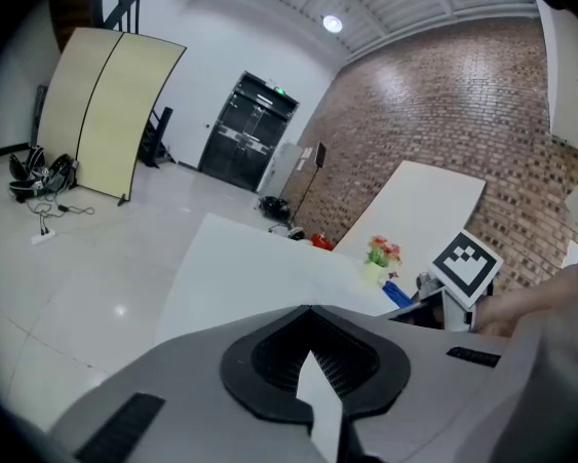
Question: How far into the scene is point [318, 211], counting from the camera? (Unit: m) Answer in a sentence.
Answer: Point [318, 211] lies at roughly 2.58m from the camera.

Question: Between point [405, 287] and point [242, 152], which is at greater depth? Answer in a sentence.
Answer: In terms of distance to the camera, between point [405, 287] and point [242, 152] the larger belongs to point [242, 152].

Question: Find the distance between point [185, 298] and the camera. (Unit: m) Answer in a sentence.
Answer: Seen from the camera, point [185, 298] lies at a depth of 0.21m.

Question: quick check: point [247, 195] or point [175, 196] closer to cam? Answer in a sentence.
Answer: Between point [247, 195] and point [175, 196], the one that comes first in depth is point [175, 196].

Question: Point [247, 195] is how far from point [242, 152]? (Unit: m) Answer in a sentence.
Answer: From point [242, 152] to point [247, 195] it is 1.42m.

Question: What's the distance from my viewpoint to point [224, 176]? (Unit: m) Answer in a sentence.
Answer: Relative to the camera, point [224, 176] sits at a depth of 4.64m.

